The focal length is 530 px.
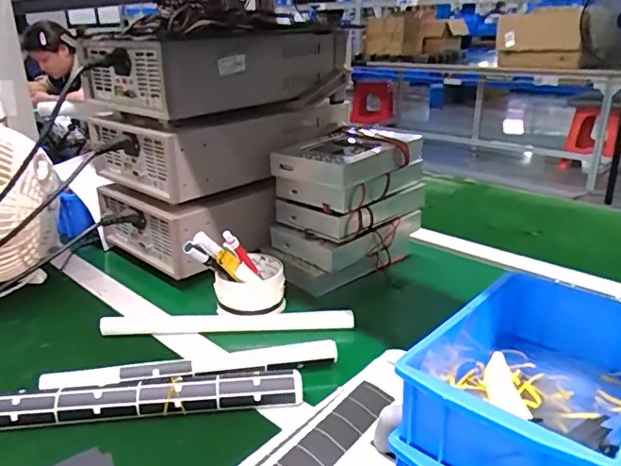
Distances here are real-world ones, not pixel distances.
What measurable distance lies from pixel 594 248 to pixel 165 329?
0.655m

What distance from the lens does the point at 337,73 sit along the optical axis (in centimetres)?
83.7

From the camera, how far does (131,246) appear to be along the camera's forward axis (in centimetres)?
77.9

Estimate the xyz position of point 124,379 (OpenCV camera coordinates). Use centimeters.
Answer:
(-18.1, 14.3, 50.5)

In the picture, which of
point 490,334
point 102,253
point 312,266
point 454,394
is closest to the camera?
point 454,394

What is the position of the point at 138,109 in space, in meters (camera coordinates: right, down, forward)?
(-0.228, -0.163, 0.690)

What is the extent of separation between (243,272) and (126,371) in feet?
0.569

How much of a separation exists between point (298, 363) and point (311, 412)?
0.220 ft

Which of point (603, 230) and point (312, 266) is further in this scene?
point (603, 230)

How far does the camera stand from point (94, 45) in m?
0.700

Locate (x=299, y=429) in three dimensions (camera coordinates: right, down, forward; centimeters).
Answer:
(-1.0, 17.2, 46.3)

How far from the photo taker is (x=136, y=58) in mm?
655

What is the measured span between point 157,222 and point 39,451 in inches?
13.04

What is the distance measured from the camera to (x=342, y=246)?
2.291 feet

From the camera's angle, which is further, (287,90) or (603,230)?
(603,230)

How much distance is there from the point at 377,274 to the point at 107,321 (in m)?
0.370

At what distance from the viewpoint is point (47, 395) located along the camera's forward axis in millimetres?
471

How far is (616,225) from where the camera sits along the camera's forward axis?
35.24 inches

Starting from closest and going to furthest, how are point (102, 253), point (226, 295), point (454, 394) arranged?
1. point (454, 394)
2. point (226, 295)
3. point (102, 253)

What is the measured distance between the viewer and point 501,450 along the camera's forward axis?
32.3 centimetres

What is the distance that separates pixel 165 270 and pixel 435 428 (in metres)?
0.471

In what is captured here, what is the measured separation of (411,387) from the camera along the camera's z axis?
13.89 inches

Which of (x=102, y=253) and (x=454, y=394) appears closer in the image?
(x=454, y=394)
